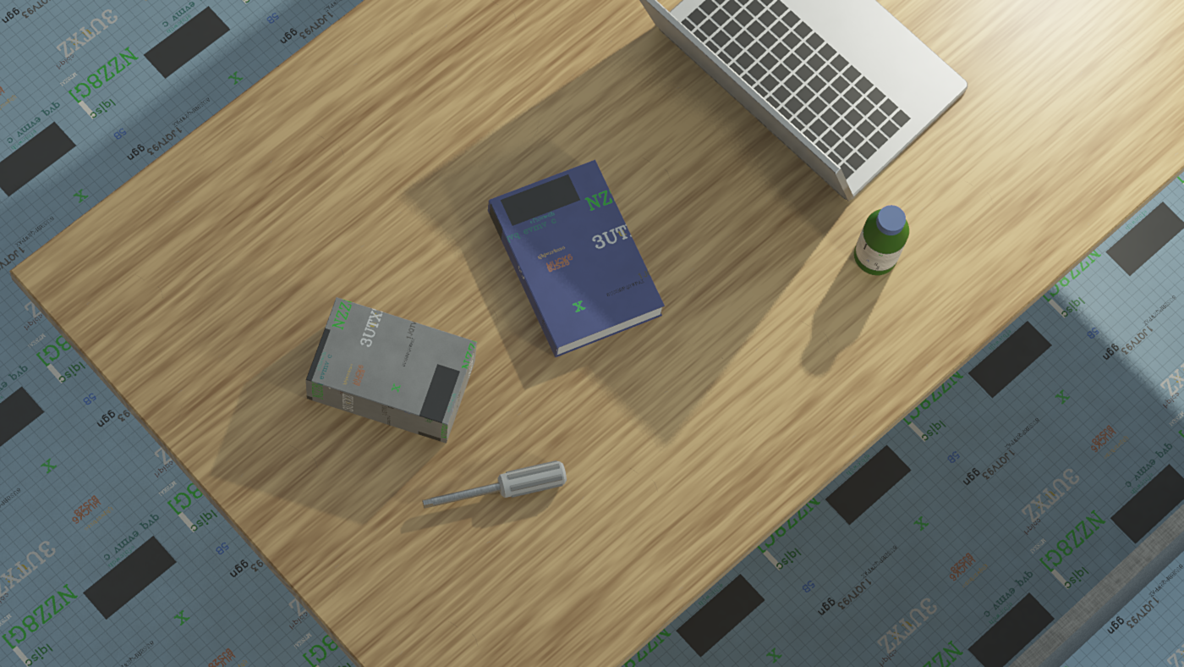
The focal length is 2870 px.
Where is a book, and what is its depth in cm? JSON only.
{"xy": [575, 258], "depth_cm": 313.3}
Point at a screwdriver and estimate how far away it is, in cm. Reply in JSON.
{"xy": [511, 484], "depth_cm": 304.4}
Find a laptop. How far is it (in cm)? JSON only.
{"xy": [819, 76], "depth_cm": 325.2}
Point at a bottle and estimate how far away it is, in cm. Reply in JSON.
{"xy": [881, 240], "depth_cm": 310.9}
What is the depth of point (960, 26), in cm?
330.0
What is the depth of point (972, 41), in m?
3.295
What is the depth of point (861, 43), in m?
3.270
